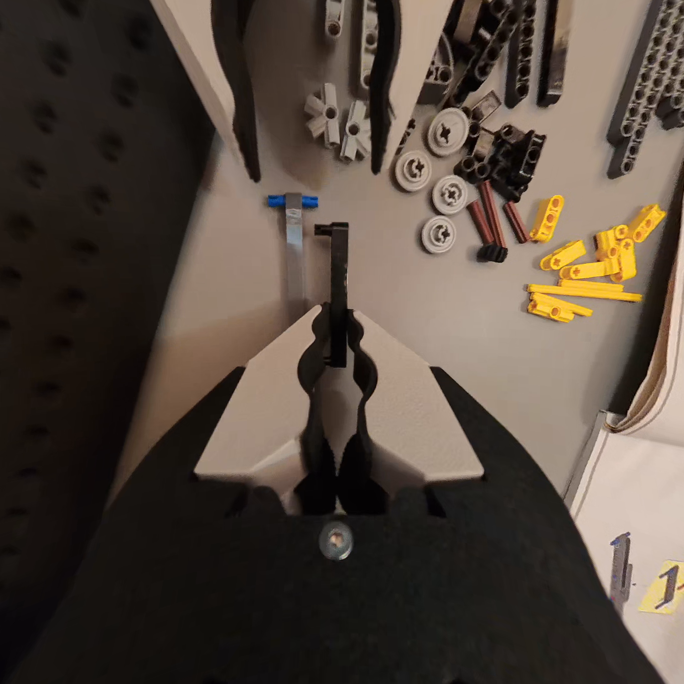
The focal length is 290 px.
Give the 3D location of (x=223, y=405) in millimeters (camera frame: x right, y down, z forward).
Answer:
(-33, 18, 81)

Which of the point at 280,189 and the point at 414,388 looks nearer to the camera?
the point at 414,388

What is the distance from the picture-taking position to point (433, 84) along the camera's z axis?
0.423 ft

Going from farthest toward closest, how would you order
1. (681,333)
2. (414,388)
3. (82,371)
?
(681,333), (82,371), (414,388)

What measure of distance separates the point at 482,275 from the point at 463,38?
10.5 centimetres

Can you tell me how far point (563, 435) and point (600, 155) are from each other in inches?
6.50

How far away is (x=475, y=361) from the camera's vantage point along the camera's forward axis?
0.560ft

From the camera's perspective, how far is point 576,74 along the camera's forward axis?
148mm

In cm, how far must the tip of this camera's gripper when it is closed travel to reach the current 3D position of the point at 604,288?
15.5

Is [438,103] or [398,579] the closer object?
[398,579]

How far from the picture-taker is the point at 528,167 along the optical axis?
0.464 ft

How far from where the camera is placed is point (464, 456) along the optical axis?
0.067 meters

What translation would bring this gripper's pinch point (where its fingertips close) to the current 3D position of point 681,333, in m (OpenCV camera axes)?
(0.186, 0.011, 0.005)

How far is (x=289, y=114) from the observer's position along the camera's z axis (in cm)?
13.7

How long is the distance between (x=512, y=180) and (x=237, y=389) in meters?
0.165

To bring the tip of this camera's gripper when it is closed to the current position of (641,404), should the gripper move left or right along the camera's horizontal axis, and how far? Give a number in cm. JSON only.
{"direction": "right", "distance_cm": 17.4}

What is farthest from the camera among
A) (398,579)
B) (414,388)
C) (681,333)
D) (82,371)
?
(681,333)

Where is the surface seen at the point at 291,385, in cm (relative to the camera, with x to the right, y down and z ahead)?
(-1.5, 1.3, 8.7)

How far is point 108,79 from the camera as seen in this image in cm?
11.0

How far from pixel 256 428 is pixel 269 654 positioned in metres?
0.043

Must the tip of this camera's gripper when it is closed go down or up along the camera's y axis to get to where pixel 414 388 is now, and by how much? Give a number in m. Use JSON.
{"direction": "down", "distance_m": 0.029}

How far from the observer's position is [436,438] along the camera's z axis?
72mm

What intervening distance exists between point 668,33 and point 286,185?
20.3 centimetres

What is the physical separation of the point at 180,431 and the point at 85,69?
14.2 centimetres

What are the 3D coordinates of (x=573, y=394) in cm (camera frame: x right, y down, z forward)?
(14.6, 3.3, 18.1)

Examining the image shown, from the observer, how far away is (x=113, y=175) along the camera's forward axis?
11.7cm

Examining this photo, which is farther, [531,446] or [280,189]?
[531,446]
